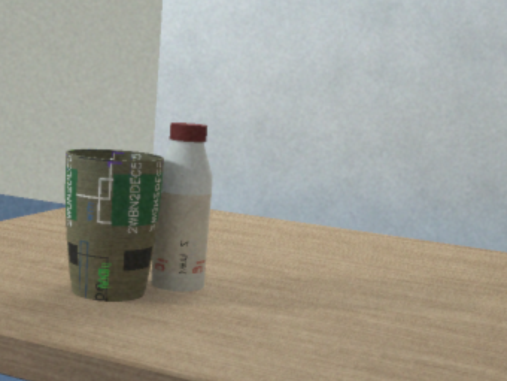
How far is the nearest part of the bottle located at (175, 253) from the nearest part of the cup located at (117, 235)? Around 6 mm.
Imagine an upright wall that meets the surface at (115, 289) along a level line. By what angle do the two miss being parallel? Around 9 deg.
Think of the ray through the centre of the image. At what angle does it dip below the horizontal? Around 8 deg.
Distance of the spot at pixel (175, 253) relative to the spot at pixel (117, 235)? Around 69 mm.
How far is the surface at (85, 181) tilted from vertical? Around 1 deg.
